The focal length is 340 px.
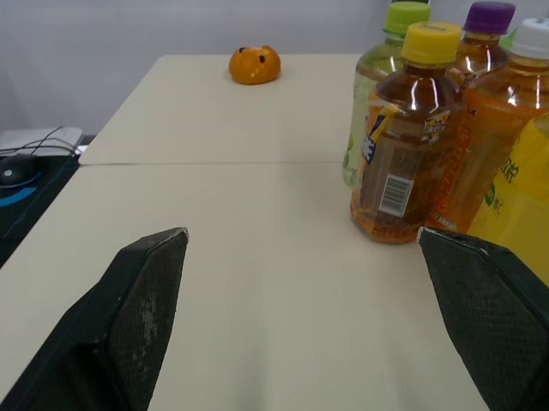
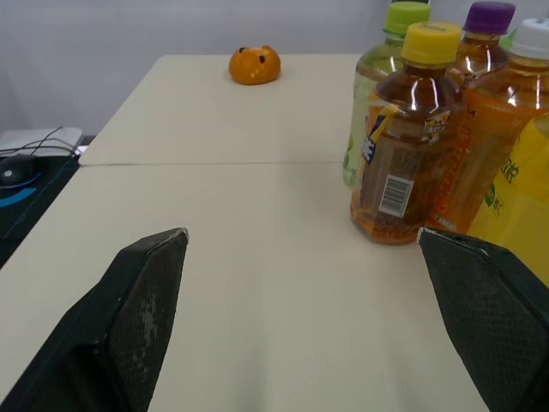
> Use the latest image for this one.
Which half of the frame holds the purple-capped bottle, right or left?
right
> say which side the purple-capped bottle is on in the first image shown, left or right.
right
